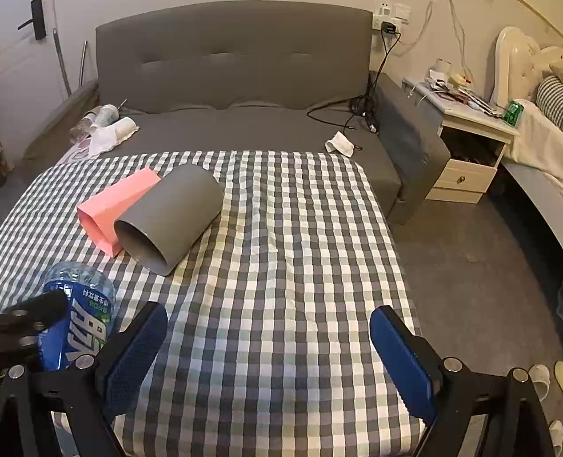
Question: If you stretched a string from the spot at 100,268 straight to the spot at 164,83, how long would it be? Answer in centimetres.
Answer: My estimate is 96.7 cm.

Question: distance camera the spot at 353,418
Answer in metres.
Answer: Its depth is about 0.169 m.

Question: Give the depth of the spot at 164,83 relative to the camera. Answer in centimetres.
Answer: Roughly 92.4 cm from the viewpoint.

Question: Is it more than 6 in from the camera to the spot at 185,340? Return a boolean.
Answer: True

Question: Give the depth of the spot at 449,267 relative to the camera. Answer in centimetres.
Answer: It's about 90.2 cm away.

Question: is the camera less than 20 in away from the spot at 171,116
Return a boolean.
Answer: False

